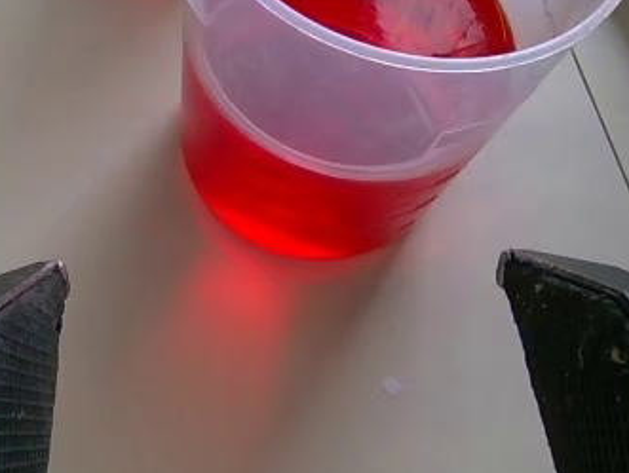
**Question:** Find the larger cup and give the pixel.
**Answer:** (390, 27)

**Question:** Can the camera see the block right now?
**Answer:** no

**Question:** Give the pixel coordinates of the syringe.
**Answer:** No syringe in view, so I can't say.

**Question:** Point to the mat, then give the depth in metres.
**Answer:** I'd need a view that shows the mat, and this one doesn't.

